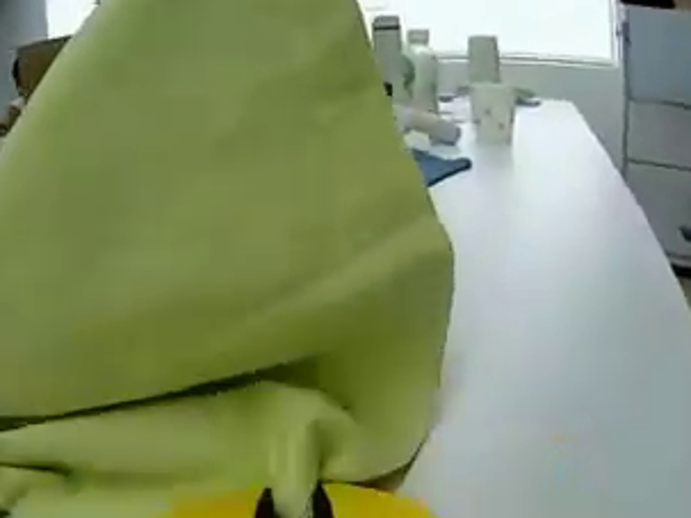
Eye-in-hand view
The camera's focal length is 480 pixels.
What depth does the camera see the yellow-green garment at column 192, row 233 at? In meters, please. The yellow-green garment at column 192, row 233 sits about 0.123 m away.
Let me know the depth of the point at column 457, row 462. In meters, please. I'd say 0.130 m.
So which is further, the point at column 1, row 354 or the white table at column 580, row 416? The more distant is the white table at column 580, row 416.
